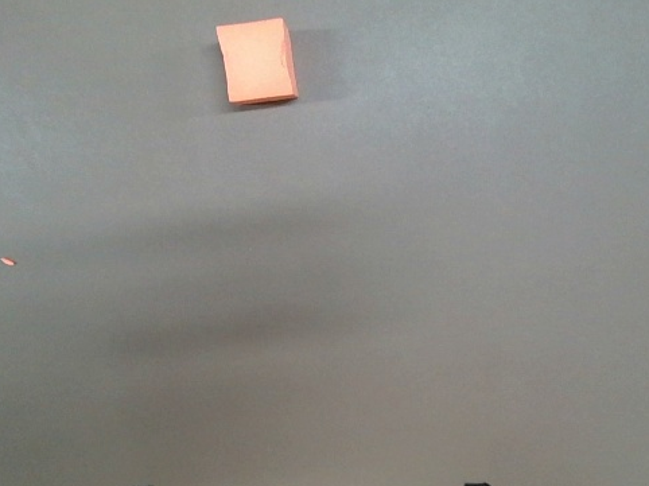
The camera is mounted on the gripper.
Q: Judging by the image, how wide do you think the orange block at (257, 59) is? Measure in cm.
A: 6.2
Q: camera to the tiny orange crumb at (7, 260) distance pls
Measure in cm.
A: 56.7
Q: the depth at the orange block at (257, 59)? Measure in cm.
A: 45.6
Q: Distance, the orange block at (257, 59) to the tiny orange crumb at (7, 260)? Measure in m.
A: 0.356
